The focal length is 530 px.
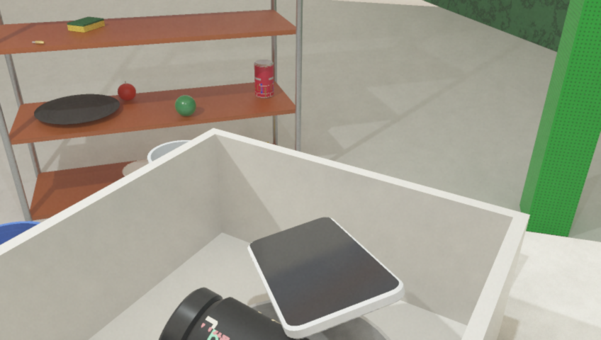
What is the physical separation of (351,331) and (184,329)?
15.5cm

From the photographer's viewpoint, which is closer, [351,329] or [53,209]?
[351,329]

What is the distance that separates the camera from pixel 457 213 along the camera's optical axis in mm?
416

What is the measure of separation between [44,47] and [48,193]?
21.69 inches

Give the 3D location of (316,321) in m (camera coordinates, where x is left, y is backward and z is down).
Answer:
(-0.009, -0.299, 0.085)

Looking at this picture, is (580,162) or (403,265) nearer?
(403,265)

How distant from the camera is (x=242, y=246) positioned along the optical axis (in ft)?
1.81

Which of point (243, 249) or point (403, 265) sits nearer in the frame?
point (403, 265)

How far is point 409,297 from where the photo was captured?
47.6 cm

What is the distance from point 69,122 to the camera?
162.2 cm

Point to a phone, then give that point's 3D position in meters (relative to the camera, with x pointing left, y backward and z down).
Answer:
[321,277], at (-0.014, -0.347, 0.070)

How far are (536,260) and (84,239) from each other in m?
0.43

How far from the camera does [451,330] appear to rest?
0.45 m

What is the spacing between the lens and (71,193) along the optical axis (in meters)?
1.77

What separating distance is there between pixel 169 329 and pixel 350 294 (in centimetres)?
10.7

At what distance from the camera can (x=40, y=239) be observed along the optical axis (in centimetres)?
37.1

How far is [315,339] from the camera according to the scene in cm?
41.8

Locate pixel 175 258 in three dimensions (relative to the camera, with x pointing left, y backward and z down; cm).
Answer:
(12.1, -51.2, 8.5)
